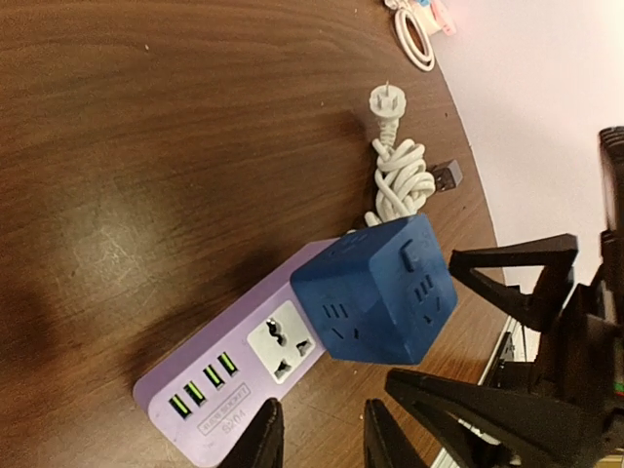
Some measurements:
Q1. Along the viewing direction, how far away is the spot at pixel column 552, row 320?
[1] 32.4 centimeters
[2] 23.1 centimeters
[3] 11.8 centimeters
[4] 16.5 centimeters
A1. [4] 16.5 centimeters

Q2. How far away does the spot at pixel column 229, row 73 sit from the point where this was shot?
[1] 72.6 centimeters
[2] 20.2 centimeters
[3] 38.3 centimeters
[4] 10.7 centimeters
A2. [2] 20.2 centimeters

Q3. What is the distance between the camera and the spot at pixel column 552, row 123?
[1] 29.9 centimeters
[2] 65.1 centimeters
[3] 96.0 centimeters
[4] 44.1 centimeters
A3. [4] 44.1 centimeters

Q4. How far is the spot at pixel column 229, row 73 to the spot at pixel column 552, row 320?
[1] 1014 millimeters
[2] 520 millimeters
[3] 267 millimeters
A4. [3] 267 millimeters

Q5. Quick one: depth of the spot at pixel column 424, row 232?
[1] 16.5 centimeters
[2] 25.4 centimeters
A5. [1] 16.5 centimeters

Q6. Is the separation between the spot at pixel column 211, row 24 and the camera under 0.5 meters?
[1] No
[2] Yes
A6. [2] Yes

